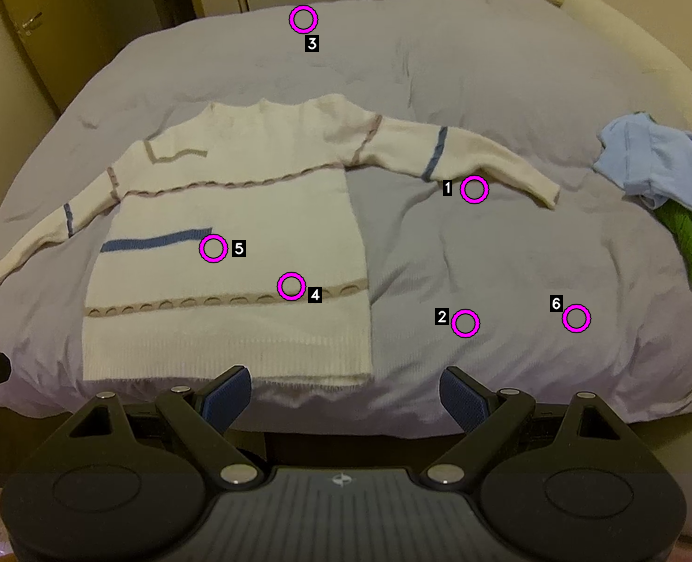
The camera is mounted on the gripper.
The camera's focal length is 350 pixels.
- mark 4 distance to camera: 0.459 m
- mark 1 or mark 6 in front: mark 6
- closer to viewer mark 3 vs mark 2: mark 2
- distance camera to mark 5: 0.496 m
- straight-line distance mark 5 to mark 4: 0.144 m
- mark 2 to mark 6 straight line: 0.178 m
